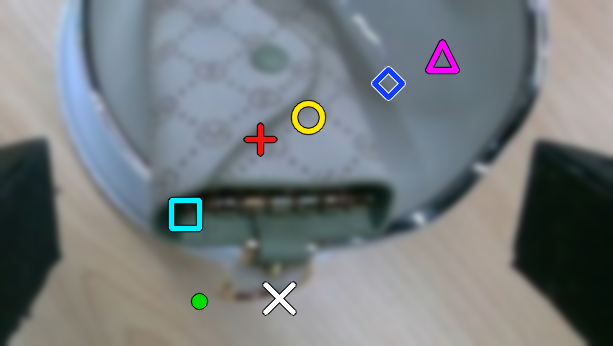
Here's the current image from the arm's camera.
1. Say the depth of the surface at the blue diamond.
18.7 centimetres.
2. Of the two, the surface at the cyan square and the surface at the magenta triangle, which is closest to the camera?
The surface at the cyan square.
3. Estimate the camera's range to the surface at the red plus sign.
13.4 centimetres.
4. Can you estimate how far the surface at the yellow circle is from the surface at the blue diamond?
5.5 centimetres.
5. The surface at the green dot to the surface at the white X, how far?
3.3 centimetres.
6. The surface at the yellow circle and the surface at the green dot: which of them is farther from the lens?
The surface at the green dot.
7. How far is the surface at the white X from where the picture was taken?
22.5 centimetres.
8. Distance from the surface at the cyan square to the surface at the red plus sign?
2.8 centimetres.
